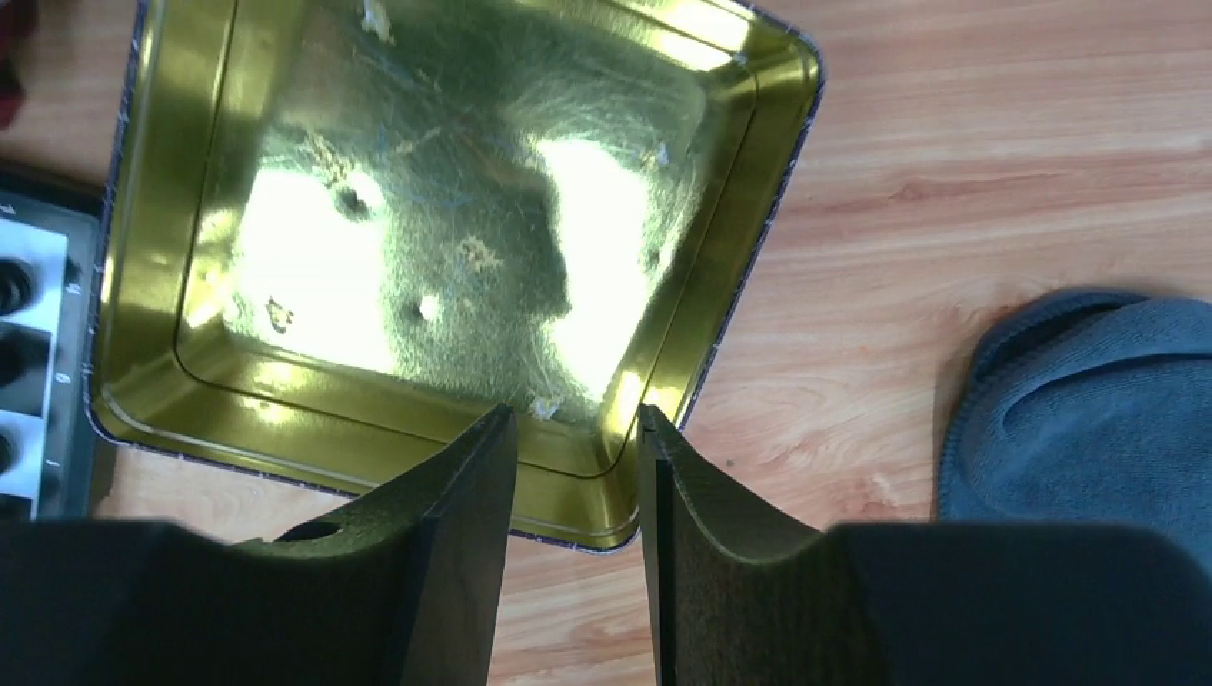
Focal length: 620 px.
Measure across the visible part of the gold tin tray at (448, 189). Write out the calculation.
Physical span: about 16.9 cm
Edge pixels: (120, 152), (737, 293)
Span in pixels = sqrt((737 - 120)^2 + (293 - 152)^2) = 633 px
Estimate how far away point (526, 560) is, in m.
0.265
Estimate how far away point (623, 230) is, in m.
0.224
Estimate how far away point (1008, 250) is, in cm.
25.0
